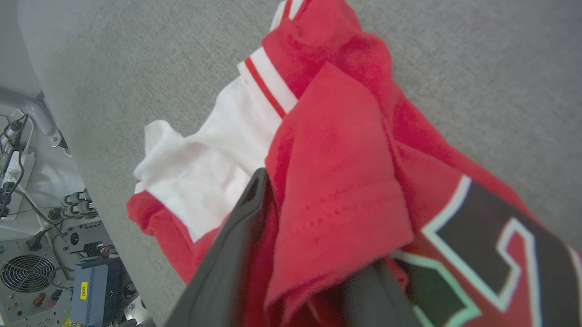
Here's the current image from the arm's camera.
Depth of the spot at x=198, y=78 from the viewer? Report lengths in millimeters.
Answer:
152 millimeters
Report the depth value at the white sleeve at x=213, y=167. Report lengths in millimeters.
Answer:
114 millimeters
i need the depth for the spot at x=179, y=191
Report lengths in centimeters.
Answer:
11.2 centimeters
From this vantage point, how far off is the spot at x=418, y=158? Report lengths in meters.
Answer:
0.089 meters
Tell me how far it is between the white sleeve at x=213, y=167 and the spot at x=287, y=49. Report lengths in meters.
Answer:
0.067 meters
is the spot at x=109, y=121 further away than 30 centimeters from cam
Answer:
No
